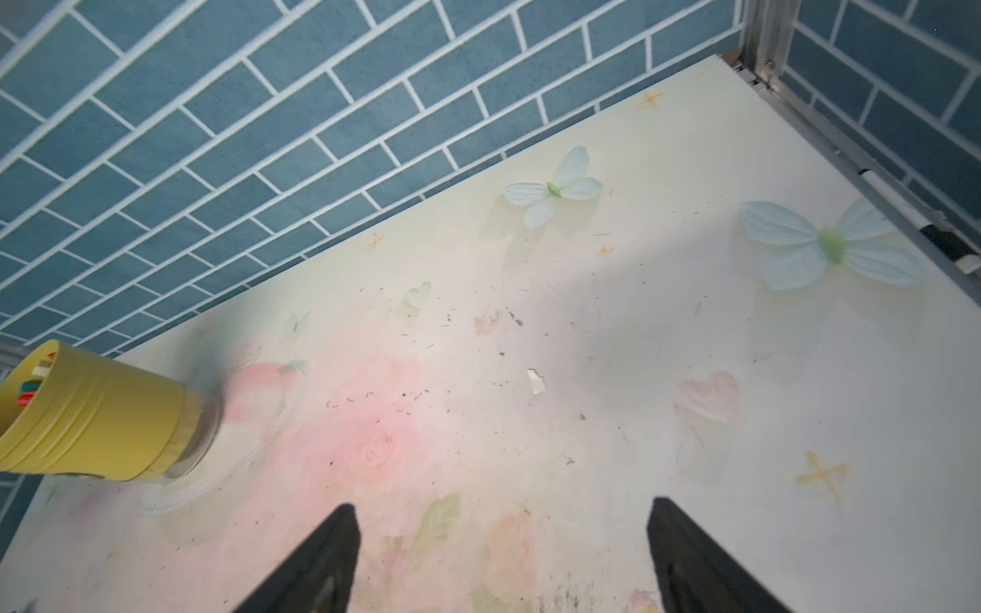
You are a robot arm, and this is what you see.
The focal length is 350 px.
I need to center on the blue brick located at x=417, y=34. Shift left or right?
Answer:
left
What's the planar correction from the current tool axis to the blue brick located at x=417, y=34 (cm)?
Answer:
8.2 cm left, 16.9 cm up
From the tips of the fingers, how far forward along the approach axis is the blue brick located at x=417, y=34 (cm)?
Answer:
36.6 cm
